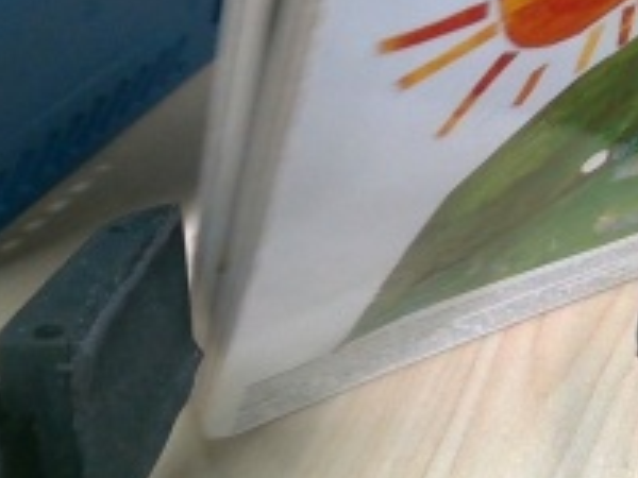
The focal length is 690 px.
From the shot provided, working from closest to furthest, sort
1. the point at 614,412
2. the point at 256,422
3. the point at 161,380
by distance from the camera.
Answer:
the point at 161,380 → the point at 256,422 → the point at 614,412

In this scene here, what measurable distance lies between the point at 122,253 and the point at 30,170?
0.066m

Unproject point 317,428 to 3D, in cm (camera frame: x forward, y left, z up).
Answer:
(14.3, 0.0, -3.8)

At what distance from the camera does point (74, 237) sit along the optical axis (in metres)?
0.149

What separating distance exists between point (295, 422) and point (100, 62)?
0.080m

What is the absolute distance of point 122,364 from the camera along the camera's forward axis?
7.4cm

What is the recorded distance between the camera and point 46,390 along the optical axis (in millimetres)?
65

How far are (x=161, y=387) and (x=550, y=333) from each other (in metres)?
0.113

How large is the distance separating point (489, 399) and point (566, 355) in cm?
2.6

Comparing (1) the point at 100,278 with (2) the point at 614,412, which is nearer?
(1) the point at 100,278

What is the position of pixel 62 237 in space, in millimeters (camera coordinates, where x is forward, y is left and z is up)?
(148, 54, 0)

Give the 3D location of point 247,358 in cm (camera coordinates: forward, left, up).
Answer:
(10.6, 1.1, -1.8)

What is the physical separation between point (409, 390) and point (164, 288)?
0.081m

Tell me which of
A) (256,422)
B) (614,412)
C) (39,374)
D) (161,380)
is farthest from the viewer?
(614,412)

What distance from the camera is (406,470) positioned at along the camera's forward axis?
0.473ft

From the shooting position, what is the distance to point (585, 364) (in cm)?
16.8

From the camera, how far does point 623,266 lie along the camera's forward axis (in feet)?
0.569

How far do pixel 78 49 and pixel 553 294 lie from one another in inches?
4.66

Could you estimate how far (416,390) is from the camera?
153 millimetres

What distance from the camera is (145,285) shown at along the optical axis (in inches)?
3.16

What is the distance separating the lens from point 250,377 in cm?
11.4

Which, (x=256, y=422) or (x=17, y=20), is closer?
(x=17, y=20)

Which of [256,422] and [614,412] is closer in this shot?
[256,422]
